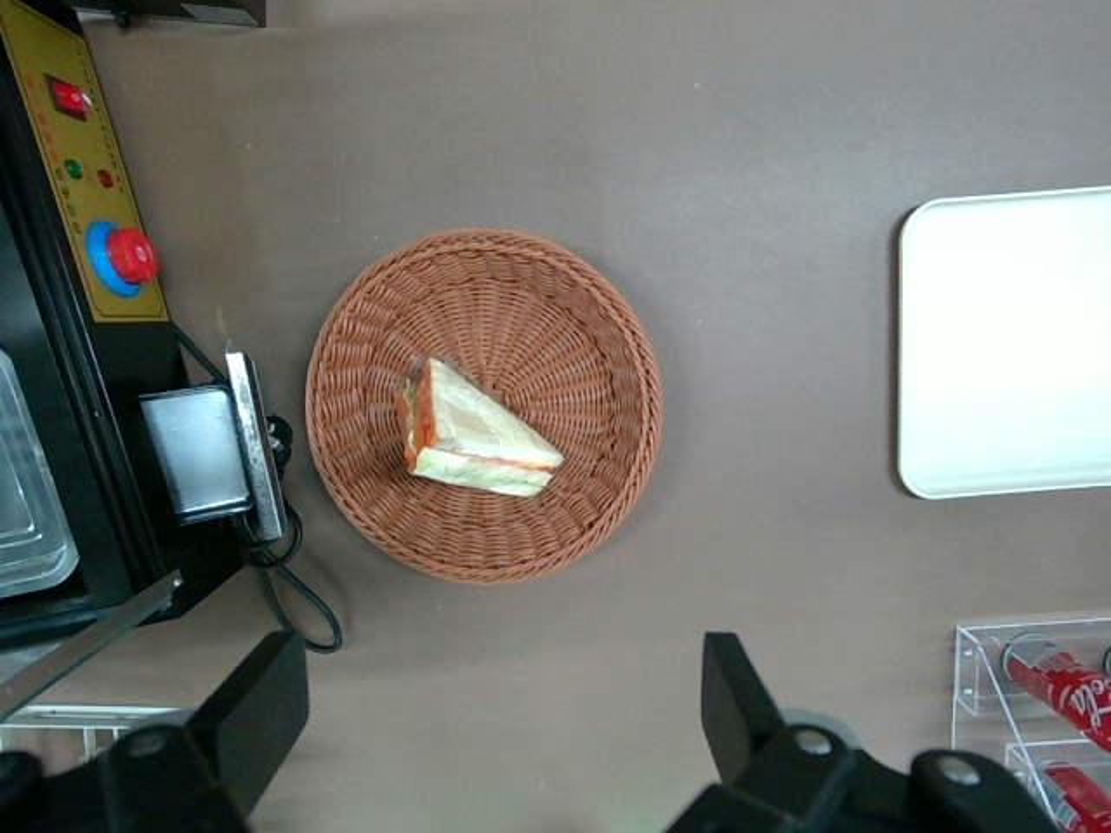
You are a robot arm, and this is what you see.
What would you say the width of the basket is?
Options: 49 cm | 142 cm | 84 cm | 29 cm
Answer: 29 cm
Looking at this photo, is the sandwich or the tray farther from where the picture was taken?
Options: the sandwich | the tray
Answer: the tray
